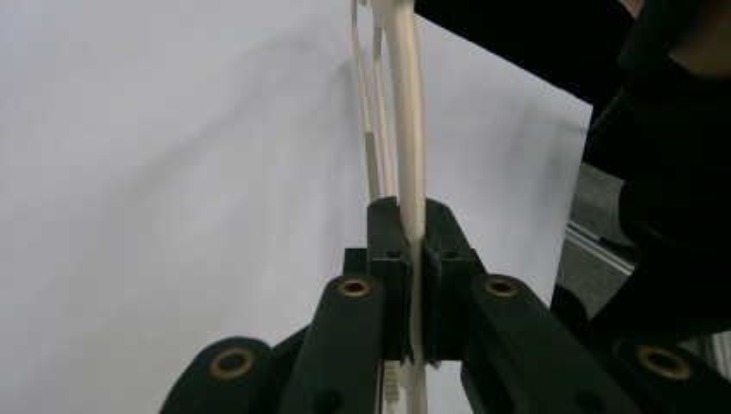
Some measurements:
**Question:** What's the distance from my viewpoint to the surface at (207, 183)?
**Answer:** About 21.5 centimetres.

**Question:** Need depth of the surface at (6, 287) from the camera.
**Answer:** 15.9 centimetres.

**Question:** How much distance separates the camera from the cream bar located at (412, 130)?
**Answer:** Close to 8.8 centimetres.

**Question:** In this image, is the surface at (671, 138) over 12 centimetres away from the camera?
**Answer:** yep

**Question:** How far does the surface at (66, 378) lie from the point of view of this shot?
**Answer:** Maybe 14.7 centimetres.

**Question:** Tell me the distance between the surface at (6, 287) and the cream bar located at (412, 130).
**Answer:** Roughly 18.7 centimetres.

